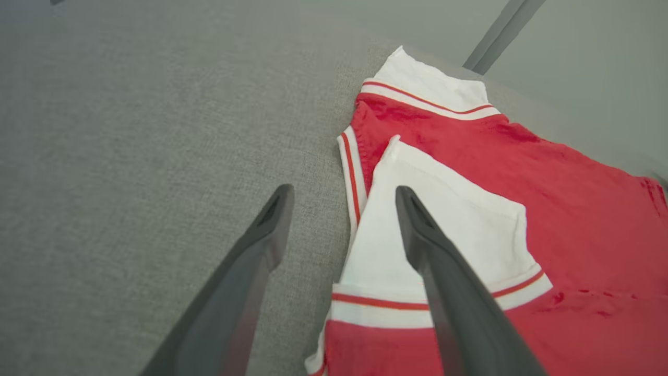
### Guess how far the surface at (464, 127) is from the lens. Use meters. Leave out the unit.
0.259

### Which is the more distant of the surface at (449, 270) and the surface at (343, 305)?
surface at (343, 305)

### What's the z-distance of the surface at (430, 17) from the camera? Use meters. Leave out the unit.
0.604

